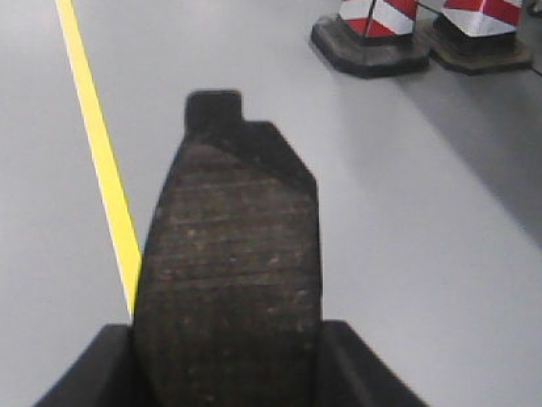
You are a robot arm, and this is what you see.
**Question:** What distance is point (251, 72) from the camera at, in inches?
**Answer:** approximately 85.4 in

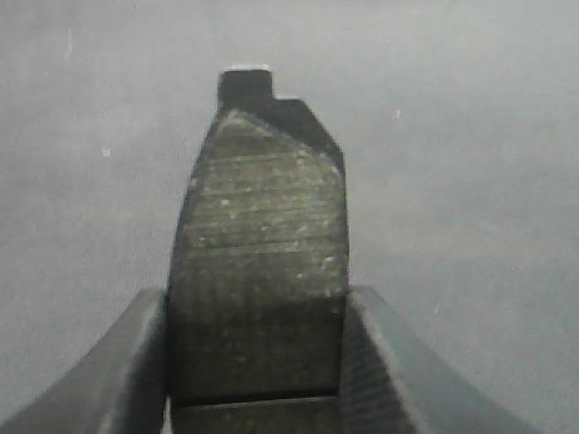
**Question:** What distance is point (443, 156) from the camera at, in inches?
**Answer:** approximately 21.8 in

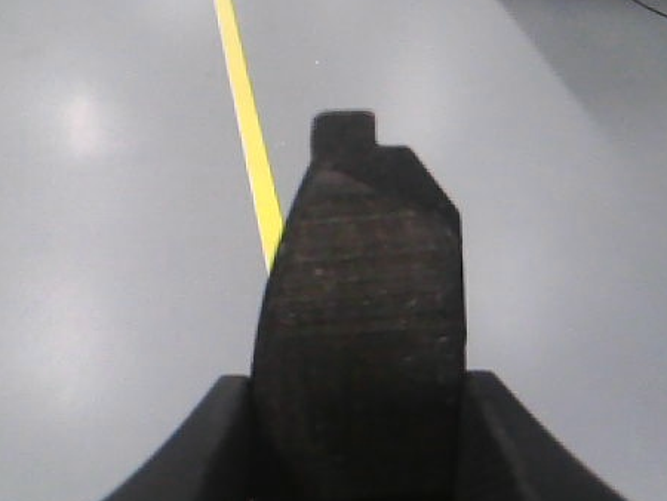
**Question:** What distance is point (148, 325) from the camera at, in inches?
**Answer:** approximately 56.8 in

